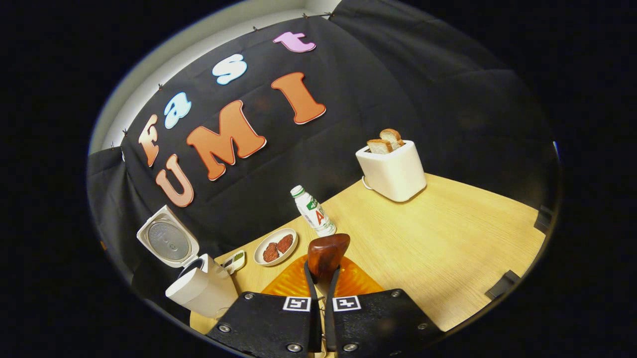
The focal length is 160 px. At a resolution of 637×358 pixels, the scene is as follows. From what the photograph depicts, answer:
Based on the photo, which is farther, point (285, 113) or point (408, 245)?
point (285, 113)

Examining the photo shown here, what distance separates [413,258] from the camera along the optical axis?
0.227m

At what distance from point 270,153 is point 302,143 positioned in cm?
15.3

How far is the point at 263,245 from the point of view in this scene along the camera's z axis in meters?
0.561

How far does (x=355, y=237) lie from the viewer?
39.0cm

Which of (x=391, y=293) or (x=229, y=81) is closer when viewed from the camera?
(x=391, y=293)

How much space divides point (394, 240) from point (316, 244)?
0.917 feet

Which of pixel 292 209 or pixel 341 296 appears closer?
pixel 341 296

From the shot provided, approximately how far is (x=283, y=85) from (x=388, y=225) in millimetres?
771

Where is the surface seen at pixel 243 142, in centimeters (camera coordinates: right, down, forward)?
(-35.4, -20.5, 65.1)

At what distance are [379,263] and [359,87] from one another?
83.4cm

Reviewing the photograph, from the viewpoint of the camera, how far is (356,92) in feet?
2.181

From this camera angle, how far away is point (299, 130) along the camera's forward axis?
0.681 metres

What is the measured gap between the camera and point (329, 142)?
2.351ft

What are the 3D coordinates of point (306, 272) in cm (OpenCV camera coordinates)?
(-1.0, 7.5, 9.9)

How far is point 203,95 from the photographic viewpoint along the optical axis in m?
0.540

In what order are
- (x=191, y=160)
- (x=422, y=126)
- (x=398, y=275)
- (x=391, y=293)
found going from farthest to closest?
(x=422, y=126)
(x=191, y=160)
(x=398, y=275)
(x=391, y=293)

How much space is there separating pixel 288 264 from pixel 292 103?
2.393 feet

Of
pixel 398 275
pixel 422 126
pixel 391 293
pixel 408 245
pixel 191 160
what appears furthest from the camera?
pixel 422 126

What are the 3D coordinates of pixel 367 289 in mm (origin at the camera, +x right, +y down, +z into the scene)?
(30, 77, 76)

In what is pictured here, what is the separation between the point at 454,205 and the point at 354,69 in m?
0.823

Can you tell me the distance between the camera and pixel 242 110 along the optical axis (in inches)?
24.01

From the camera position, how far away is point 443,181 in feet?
1.187
